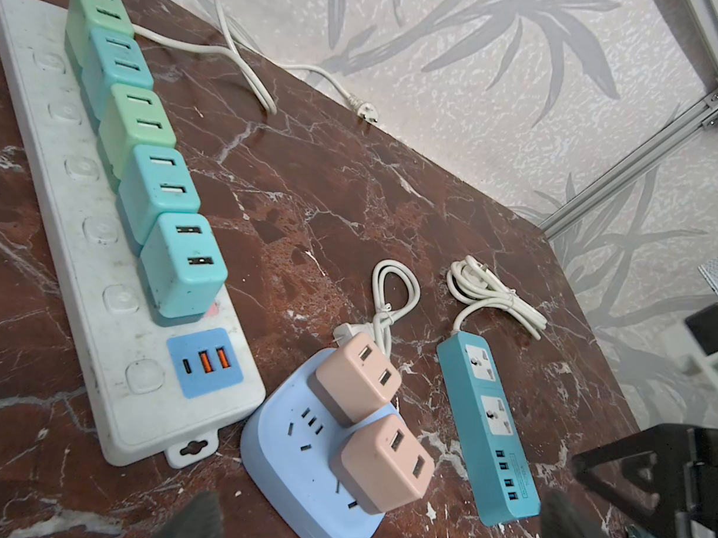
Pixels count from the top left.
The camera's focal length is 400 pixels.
Input: Would the charger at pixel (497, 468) need a longer hook than the teal plug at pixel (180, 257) to pull it in to the camera? Return JSON.
Output: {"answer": "yes"}
Input: In this photo, which edge of the teal plug faces toward the charger: right or left? Return JSON.
Output: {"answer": "right"}
Input: With y measured upward from the image's bottom edge, which of the charger or the teal plug comes first when sorting by y descending? Return JSON.
Output: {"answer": "the teal plug"}
Input: Would a student be correct in claiming the camera is closer to the teal plug than to the charger? Return JSON.
Output: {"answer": "yes"}
Input: Which way would you flick the charger, left or right from the camera's view, to widen its gap to the teal plug? Return JSON.
Output: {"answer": "right"}
